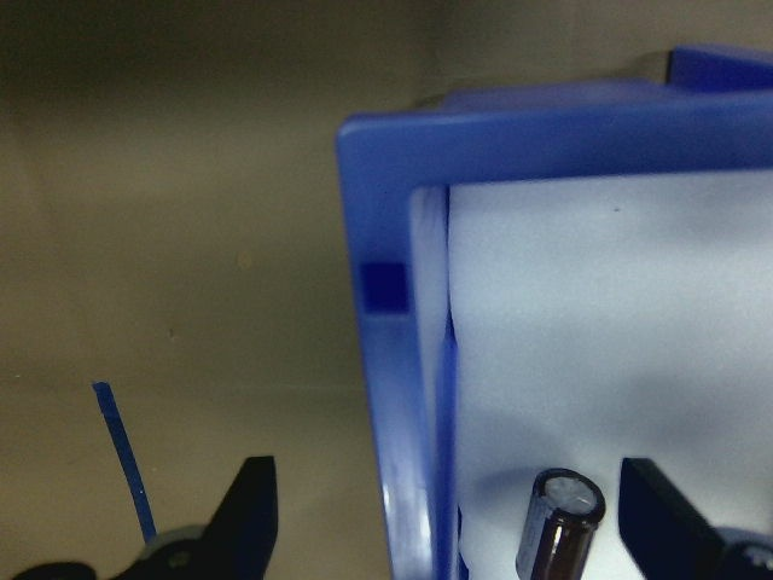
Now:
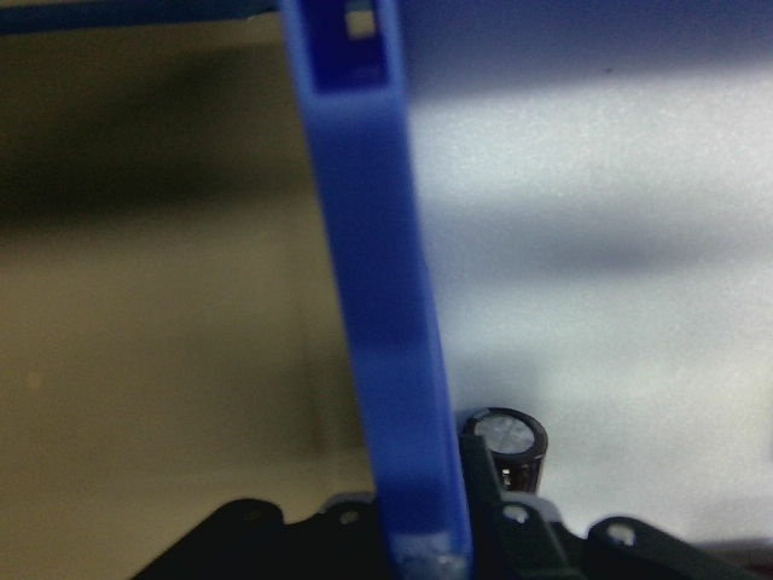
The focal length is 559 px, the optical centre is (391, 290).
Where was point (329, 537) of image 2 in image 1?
on the gripper
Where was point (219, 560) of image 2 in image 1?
on the gripper
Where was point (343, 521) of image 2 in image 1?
on the gripper
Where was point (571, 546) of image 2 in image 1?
on the gripper
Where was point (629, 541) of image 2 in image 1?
on the gripper
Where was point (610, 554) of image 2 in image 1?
on the gripper
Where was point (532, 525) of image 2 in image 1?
on the gripper
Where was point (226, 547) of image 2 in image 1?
on the gripper
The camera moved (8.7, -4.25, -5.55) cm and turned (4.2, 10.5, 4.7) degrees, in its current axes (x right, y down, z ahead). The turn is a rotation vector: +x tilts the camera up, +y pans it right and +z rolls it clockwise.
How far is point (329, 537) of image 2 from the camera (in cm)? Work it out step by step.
In image 1: it moves with the camera, so can't triangulate
Estimated depth ≈ 10.6 cm
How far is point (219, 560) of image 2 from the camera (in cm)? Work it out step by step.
In image 1: it moves with the camera, so can't triangulate
Estimated depth ≈ 9.9 cm
